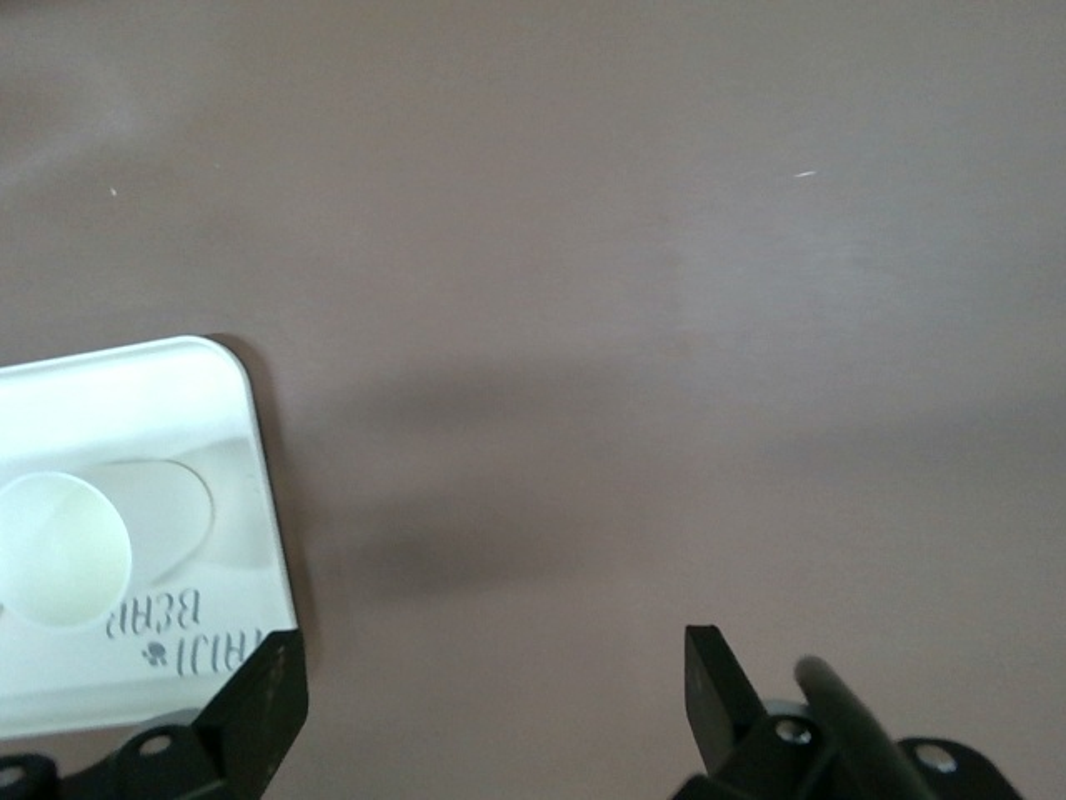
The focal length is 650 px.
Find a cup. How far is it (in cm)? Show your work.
Pixel: (117, 509)
Endpoints: (105, 465), (105, 615)
Span in pixels = 615 − 465 = 150 px
True span ≈ 7.0 cm
Distance = focal length × true span / span in pixels = 650 × 7.0 / 150 = 30.3 cm
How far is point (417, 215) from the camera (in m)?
0.352
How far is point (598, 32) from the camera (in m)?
0.335
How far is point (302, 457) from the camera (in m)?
0.370
